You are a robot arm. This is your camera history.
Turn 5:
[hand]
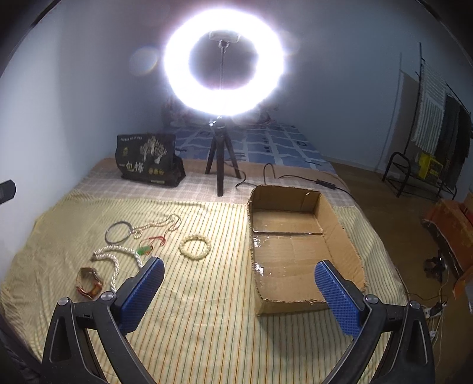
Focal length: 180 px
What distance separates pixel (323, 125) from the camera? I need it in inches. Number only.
59.8
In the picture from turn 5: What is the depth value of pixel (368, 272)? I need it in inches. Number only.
11.0
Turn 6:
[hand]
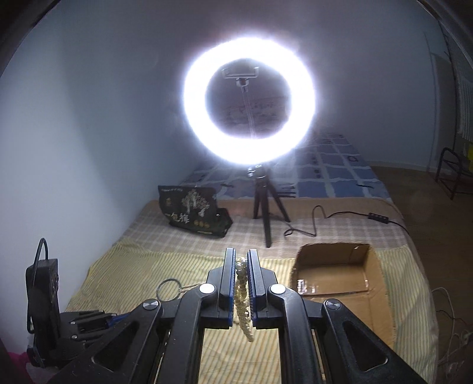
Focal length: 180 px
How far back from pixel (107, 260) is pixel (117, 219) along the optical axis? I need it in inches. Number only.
4.3
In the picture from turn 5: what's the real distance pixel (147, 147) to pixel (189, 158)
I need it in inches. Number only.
9.2
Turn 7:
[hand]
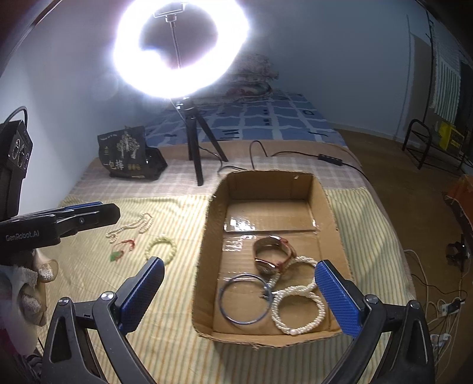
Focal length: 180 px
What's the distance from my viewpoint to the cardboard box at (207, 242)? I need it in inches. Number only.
9.2
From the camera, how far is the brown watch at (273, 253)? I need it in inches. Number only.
10.4
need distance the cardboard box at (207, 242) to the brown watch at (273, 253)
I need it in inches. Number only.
4.0
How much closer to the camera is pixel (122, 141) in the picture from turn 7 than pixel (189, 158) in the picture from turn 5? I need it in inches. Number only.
10.9
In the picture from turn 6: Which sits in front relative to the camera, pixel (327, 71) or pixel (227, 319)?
pixel (227, 319)
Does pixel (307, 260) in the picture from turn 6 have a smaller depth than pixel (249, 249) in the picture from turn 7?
No
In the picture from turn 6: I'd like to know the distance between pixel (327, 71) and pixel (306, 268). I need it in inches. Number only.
60.7
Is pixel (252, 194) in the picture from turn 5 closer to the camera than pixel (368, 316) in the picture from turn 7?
No
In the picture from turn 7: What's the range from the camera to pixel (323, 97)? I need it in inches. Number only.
50.2
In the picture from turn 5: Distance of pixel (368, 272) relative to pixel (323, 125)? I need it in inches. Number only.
65.0
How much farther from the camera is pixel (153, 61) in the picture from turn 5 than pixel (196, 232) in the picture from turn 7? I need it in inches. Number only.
17.8
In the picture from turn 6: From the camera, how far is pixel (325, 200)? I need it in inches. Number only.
22.1
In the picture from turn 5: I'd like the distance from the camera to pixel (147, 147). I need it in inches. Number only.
17.8
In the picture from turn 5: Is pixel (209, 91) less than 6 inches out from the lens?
No
